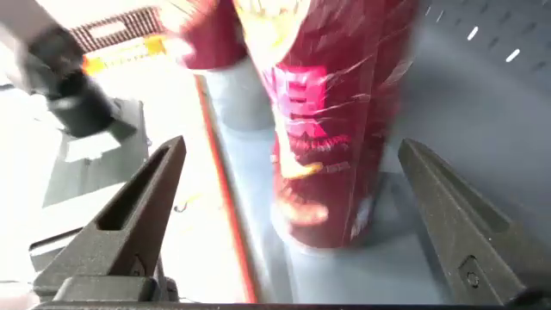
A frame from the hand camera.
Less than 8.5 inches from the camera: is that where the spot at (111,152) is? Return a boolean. False
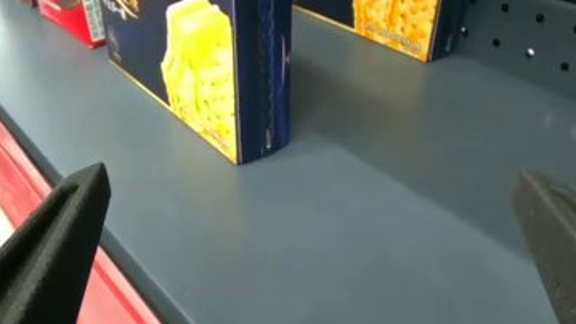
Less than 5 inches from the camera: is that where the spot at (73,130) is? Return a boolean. False
